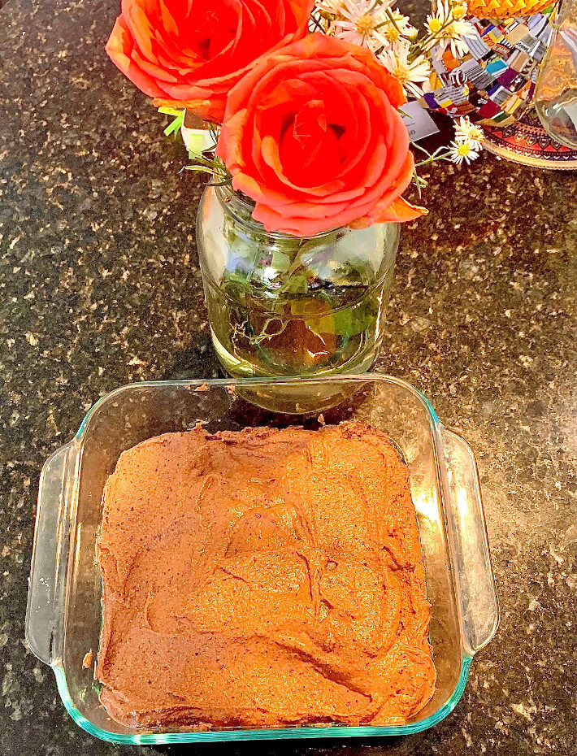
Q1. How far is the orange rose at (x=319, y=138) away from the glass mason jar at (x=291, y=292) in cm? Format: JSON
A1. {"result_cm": 13.9}

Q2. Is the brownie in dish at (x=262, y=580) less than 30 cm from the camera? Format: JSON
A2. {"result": false}

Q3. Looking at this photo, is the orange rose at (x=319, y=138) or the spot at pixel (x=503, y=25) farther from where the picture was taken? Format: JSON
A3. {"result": "spot at pixel (x=503, y=25)"}

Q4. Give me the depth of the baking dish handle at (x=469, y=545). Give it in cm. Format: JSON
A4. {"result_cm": 65.4}

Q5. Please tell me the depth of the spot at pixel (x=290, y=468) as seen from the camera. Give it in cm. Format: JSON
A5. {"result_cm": 66.8}

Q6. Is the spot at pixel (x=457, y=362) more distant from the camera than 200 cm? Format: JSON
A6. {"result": false}

